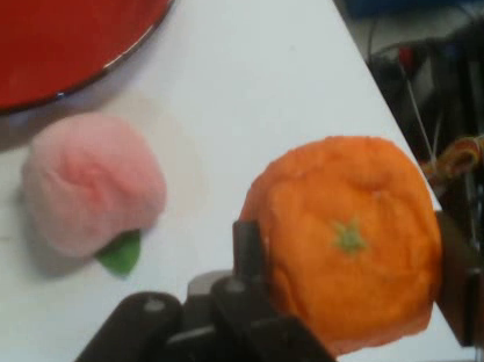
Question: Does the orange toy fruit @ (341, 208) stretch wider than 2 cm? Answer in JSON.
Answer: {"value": true}

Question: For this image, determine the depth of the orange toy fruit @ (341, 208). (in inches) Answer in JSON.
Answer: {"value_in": 6.6}

